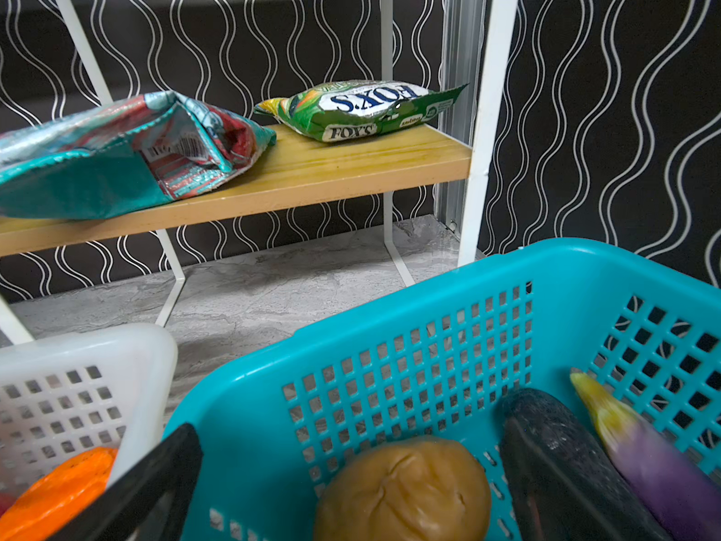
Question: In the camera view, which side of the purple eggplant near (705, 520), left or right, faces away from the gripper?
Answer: right

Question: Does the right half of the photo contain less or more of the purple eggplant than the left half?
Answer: more

